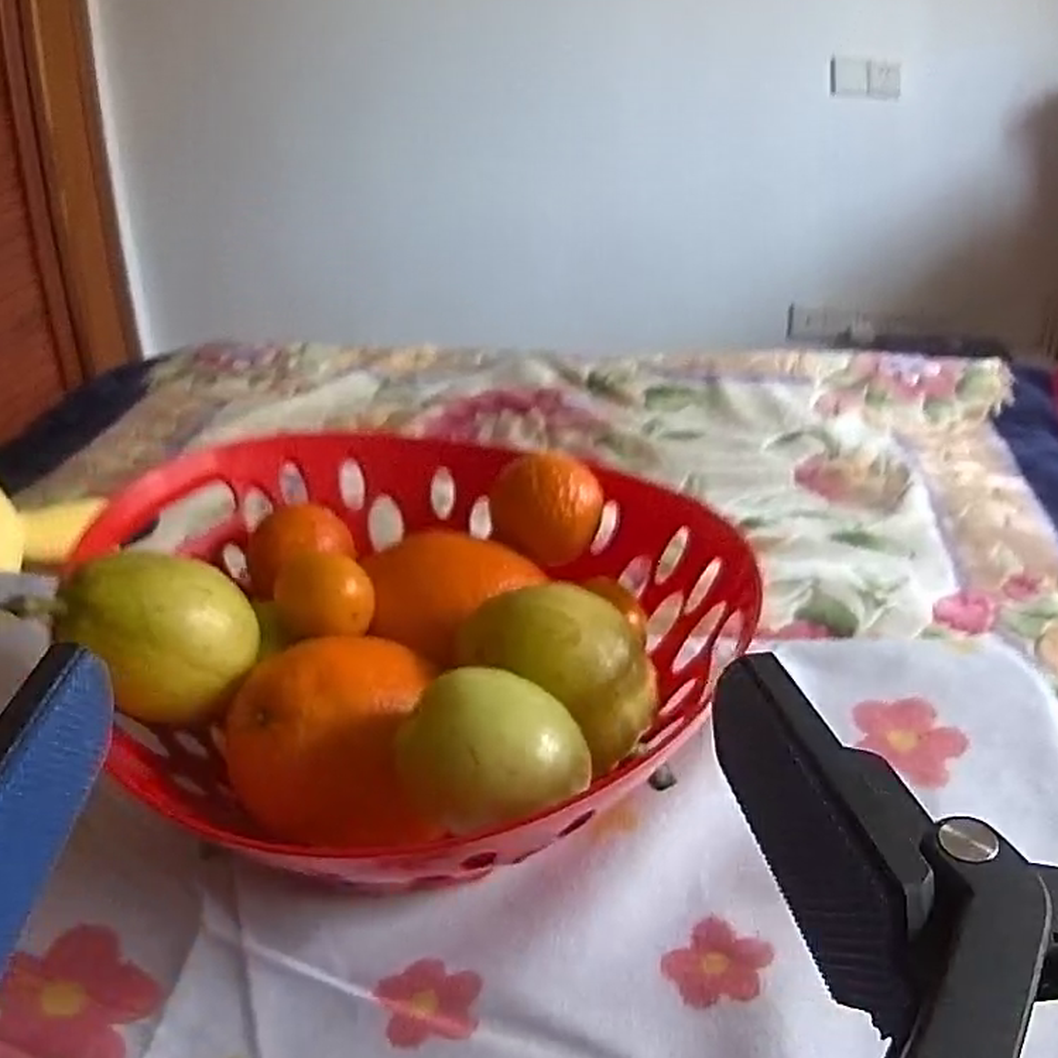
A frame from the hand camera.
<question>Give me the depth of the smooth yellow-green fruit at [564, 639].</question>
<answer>It's about 25 cm away.</answer>
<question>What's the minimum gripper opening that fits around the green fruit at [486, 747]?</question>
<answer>5 cm</answer>
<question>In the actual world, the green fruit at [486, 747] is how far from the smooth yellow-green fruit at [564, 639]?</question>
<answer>Approximately 5 cm.</answer>
